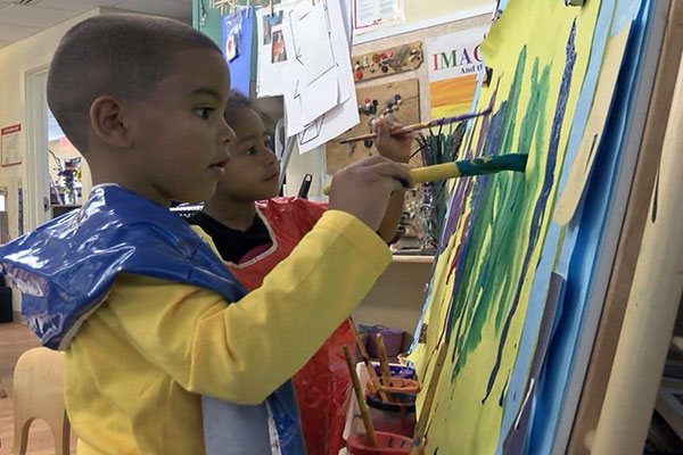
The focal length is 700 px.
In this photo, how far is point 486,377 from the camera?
1.87 feet

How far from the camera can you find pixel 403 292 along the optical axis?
2.21 meters

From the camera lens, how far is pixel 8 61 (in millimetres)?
5273

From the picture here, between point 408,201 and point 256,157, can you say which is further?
point 408,201

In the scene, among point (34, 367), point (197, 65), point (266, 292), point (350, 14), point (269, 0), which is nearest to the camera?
point (266, 292)

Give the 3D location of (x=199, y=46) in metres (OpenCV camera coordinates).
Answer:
(-0.12, -0.16, 0.60)

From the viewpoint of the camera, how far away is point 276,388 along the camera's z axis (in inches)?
20.2

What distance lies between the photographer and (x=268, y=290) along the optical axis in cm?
50

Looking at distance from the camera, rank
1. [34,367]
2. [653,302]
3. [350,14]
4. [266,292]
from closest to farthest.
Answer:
[653,302] < [266,292] < [34,367] < [350,14]

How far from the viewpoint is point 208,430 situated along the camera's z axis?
1.77ft

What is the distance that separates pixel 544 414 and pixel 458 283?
0.48m

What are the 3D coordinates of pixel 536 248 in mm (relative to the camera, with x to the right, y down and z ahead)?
(143, 15, 512)

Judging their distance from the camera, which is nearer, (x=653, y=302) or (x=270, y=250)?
(x=653, y=302)

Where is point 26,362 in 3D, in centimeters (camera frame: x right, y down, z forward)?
(-60, 26, 134)

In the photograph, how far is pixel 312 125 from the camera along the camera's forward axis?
6.24 ft

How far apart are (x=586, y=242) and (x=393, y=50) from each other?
1.87 metres

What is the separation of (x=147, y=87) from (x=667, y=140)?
422 mm

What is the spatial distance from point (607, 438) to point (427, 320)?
87 centimetres

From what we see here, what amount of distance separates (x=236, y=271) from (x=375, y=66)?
1326 millimetres

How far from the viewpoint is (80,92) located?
61 centimetres

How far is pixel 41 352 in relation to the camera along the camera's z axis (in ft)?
4.37

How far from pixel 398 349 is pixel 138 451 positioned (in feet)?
5.35
